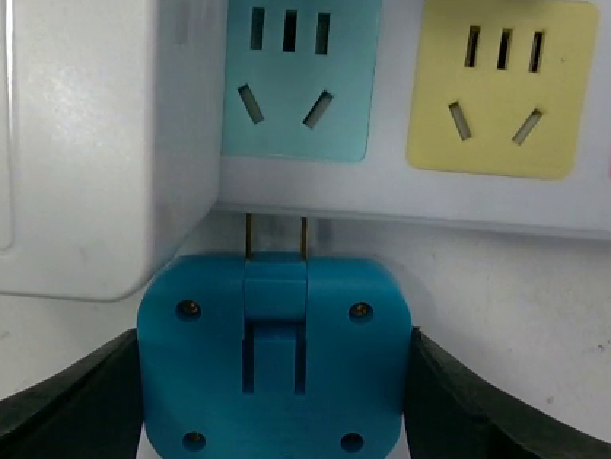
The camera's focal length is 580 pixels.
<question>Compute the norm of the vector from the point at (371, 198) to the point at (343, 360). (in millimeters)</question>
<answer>39</answer>
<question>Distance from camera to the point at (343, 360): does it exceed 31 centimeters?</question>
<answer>no</answer>
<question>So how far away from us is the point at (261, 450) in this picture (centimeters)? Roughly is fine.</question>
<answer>14</answer>
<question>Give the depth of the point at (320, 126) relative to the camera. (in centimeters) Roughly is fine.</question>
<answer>12</answer>
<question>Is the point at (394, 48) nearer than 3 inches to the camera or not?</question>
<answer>no</answer>
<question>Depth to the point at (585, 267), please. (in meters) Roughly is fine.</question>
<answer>0.15</answer>
